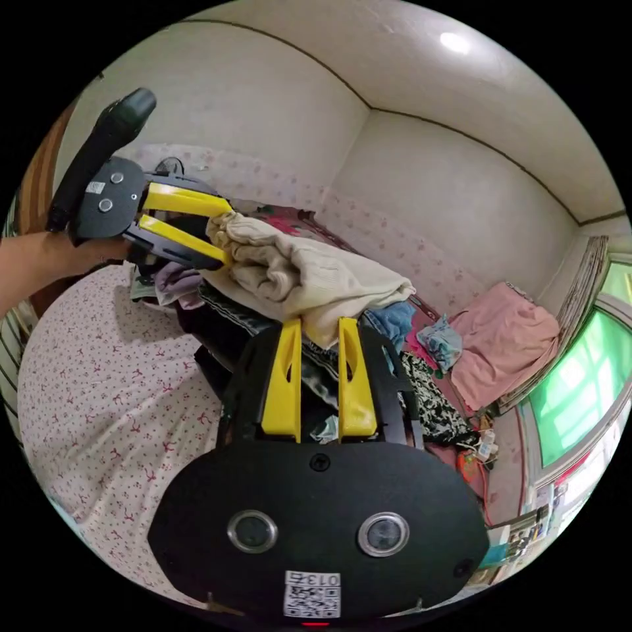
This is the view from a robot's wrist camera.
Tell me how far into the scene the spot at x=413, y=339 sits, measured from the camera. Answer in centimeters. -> 105.8 centimeters
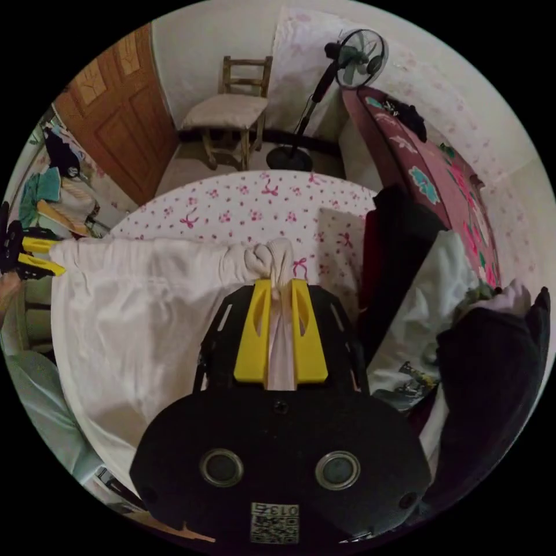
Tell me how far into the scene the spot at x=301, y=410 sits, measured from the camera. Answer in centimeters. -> 4.3 centimeters
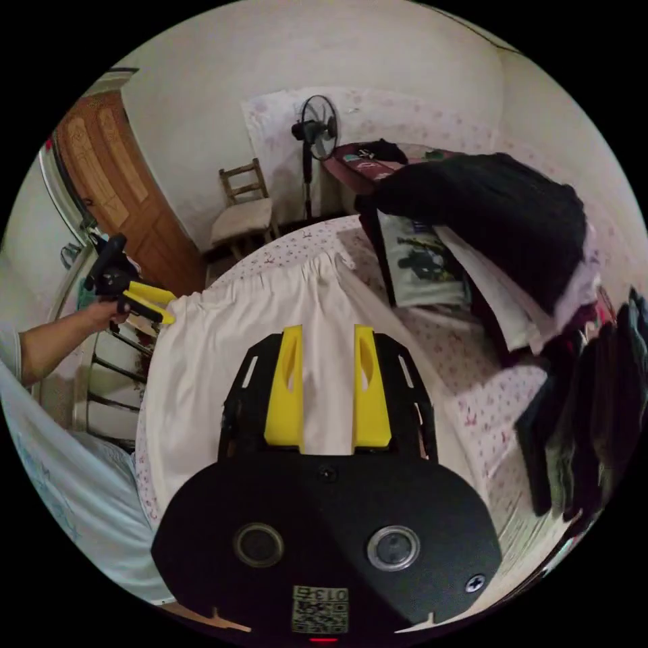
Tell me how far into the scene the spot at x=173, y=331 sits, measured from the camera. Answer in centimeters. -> 35.4 centimeters
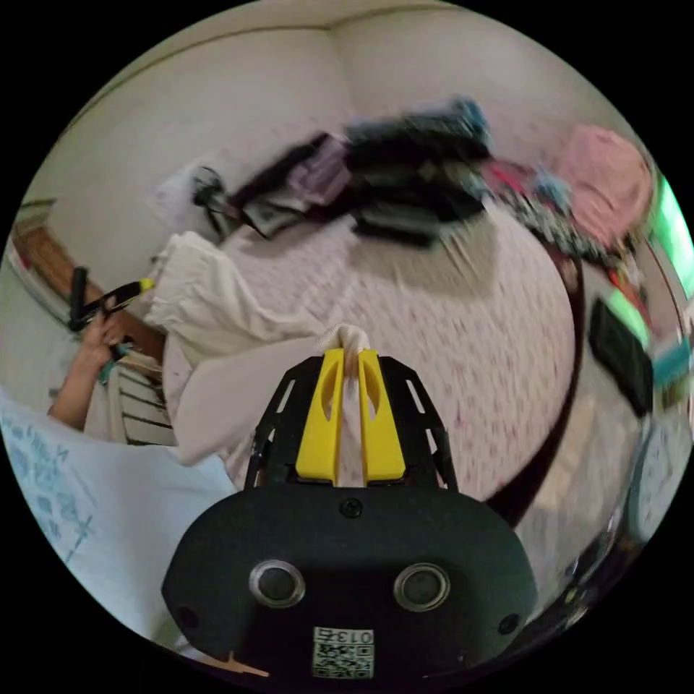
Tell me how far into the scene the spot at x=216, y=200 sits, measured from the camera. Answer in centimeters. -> 101.0 centimeters
